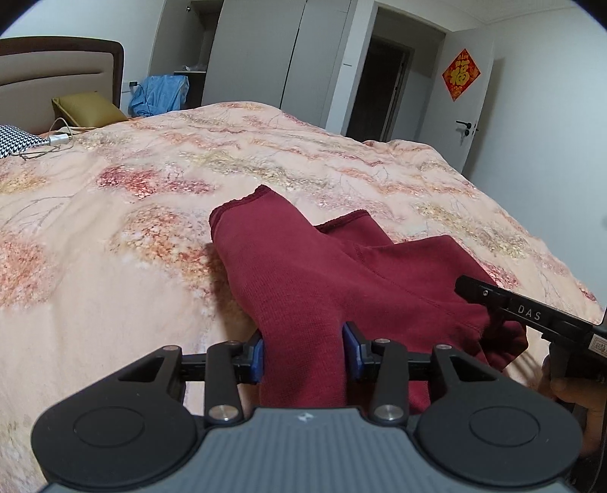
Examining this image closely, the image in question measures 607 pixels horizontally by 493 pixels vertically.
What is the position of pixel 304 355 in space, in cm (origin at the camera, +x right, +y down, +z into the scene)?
(-0.1, 4.3, 12.7)

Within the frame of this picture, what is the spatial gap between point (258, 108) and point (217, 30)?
5.623 feet

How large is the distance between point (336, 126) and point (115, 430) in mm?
2979

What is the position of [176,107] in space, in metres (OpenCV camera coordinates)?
(-1.163, -1.385, 2.025)

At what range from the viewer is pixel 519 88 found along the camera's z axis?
5.060ft

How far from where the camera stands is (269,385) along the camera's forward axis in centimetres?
12.4

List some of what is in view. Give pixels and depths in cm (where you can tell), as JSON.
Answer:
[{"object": "olive pillow", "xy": [85, 110]}, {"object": "bed", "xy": [114, 273], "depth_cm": 20.5}, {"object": "blue cloth", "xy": [159, 95], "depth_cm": 190.2}, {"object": "red decoration", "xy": [461, 74], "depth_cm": 186.5}, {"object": "dark red garment", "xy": [323, 273]}]

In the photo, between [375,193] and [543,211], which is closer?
[375,193]

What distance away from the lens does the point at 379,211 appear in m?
0.508

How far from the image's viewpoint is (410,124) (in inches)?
142.22

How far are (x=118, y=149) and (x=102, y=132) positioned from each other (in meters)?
0.229

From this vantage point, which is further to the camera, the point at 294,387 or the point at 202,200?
the point at 202,200

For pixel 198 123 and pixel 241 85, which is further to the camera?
pixel 241 85

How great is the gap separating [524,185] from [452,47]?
1.607m

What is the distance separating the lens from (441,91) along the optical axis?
2.203 m

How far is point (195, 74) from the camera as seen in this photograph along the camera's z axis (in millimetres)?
2320

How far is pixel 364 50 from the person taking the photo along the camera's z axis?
7.153ft

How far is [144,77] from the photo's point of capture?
6.121ft
